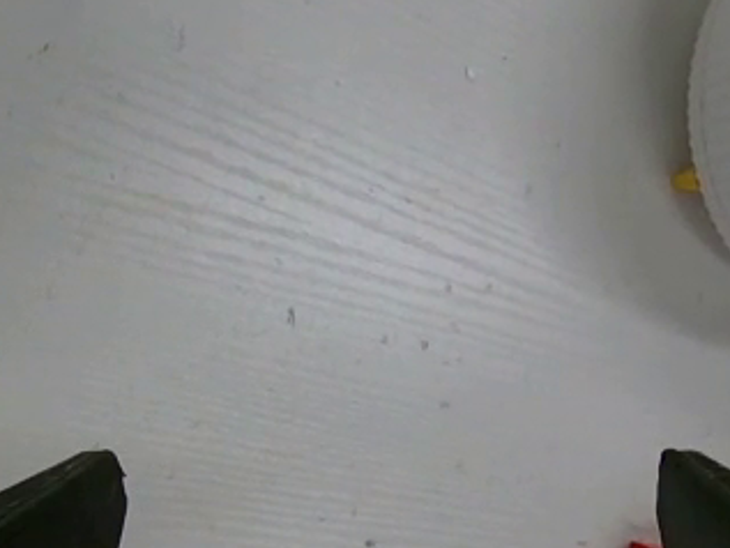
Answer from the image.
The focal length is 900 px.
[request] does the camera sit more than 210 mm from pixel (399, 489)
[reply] yes
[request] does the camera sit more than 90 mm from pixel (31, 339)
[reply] yes
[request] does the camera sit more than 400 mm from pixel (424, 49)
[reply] no
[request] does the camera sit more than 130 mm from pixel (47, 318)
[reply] yes
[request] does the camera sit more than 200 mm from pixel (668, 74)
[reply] yes
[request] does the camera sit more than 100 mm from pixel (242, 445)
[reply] yes
